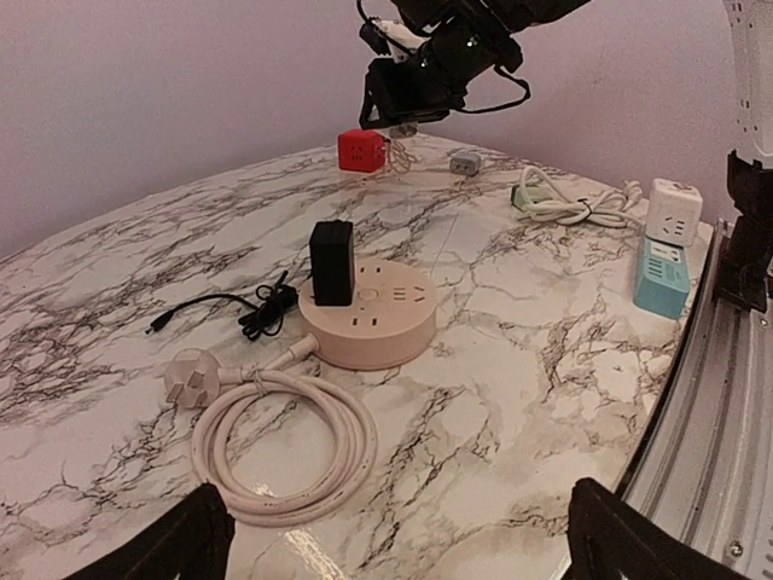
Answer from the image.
delta to the black adapter at (331, 244) (gripper frame): 41 mm left, 12 mm up, 183 mm forward
fingertip-to-white cube socket at (674, 202) displacement: 289 mm right, 33 mm up, 296 mm forward
lateral move to align with the teal power strip at (661, 295): 238 mm right
the round pink socket hub at (379, 332) distance along gripper axis: 163 mm
